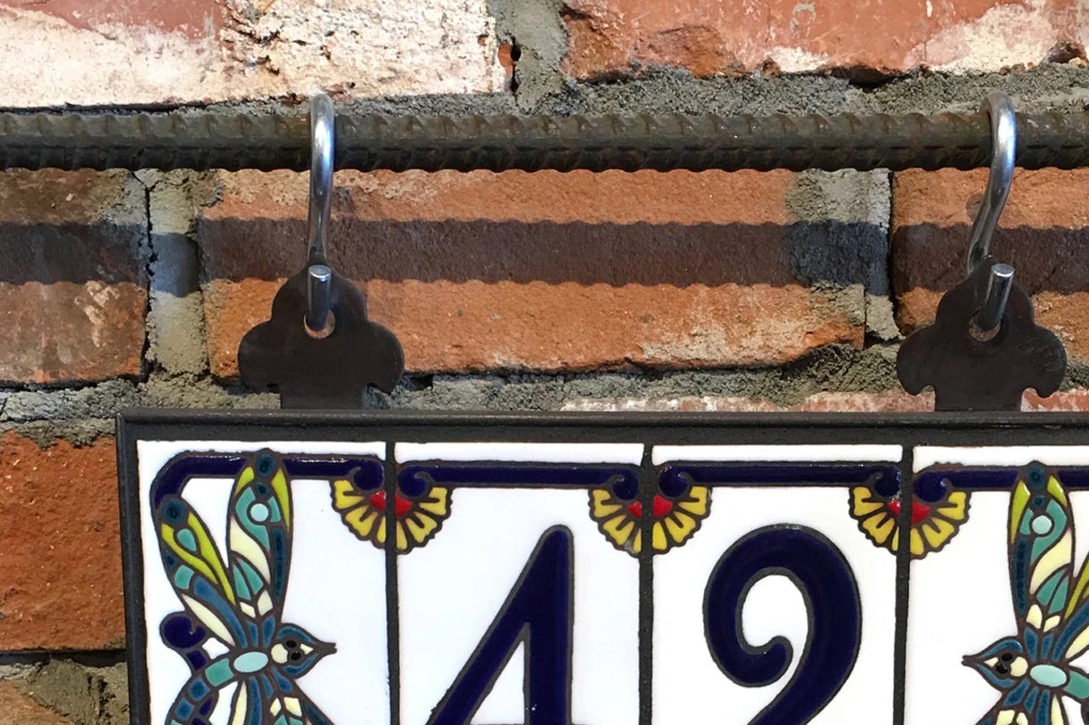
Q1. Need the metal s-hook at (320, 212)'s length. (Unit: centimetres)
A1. 6.8cm.

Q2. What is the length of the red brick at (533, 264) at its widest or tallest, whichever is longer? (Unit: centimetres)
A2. 20.5cm.

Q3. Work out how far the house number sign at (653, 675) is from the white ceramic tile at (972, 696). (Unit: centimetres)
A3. 9.6cm.

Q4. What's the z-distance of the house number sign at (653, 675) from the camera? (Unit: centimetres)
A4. 54.8cm.

